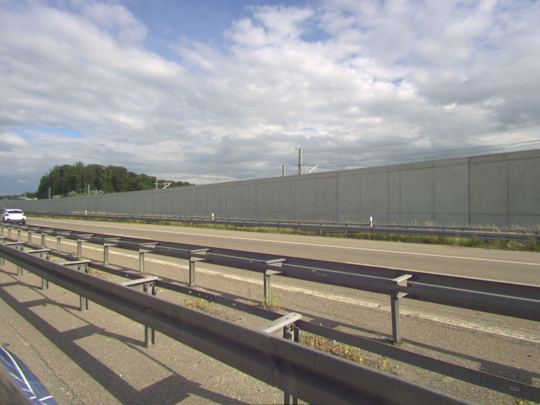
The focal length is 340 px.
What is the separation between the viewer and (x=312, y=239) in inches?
777

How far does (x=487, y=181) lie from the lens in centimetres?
2060

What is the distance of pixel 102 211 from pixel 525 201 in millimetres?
57561

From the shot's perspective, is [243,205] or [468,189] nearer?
[468,189]

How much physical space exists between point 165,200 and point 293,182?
72.1ft

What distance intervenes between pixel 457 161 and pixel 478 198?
268 cm

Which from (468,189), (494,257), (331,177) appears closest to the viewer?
(494,257)

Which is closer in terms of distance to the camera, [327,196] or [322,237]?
[322,237]

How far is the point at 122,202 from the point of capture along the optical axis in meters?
53.7

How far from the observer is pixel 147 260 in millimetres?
10222

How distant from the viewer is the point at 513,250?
1461 cm

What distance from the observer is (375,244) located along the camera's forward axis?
16578mm

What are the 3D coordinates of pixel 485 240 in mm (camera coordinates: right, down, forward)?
(10520, 1778, 15953)

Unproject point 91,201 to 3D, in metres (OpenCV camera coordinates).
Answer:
(-30.71, -0.16, 59.78)

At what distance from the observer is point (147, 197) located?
4907 cm

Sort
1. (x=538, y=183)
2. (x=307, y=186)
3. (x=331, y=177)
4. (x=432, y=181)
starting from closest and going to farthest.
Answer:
(x=538, y=183) → (x=432, y=181) → (x=331, y=177) → (x=307, y=186)

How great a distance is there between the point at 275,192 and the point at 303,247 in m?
18.6

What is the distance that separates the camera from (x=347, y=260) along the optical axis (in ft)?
35.0

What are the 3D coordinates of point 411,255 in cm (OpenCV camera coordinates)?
(504, 182, 1176)

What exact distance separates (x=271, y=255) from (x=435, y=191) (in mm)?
16088

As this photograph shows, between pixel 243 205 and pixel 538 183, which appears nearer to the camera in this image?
pixel 538 183

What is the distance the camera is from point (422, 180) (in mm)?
23322

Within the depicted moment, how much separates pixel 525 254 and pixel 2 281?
16.3 meters
